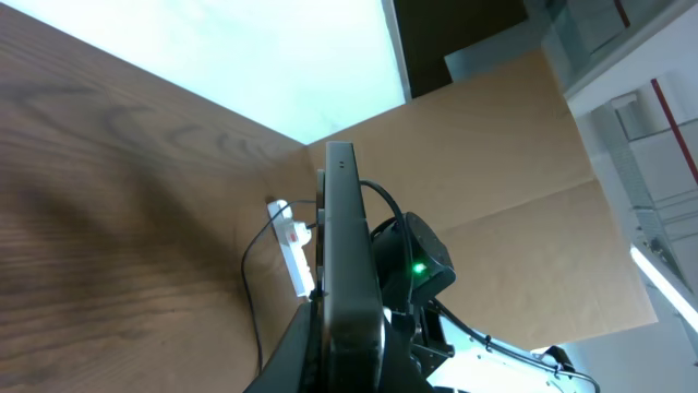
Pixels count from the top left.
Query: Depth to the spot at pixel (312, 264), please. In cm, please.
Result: Approximately 86.5 cm
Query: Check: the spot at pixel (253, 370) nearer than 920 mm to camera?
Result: Yep
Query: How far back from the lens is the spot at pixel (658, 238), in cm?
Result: Approximately 303.3 cm
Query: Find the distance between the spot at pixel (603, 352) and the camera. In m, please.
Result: Approximately 3.089 m
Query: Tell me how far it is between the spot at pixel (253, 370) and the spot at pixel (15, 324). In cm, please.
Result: Approximately 31.2 cm
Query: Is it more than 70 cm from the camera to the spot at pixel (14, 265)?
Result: Nope
